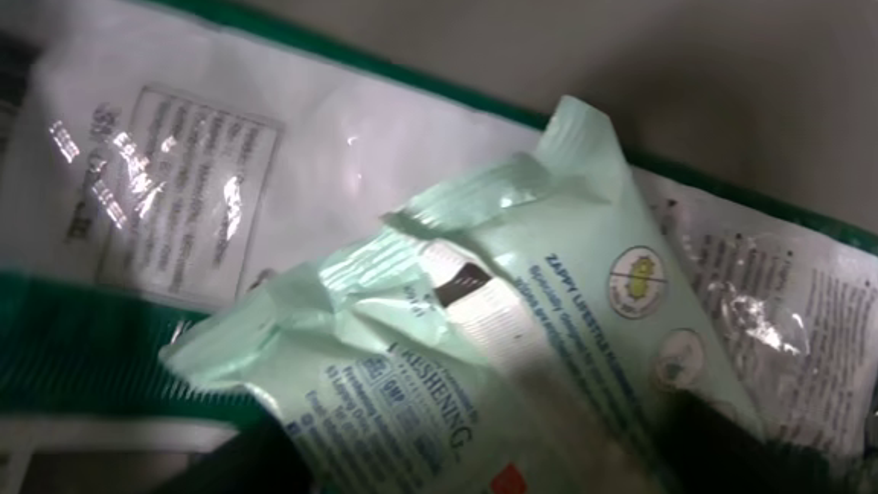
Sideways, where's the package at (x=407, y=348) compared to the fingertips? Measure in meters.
0.012 m left
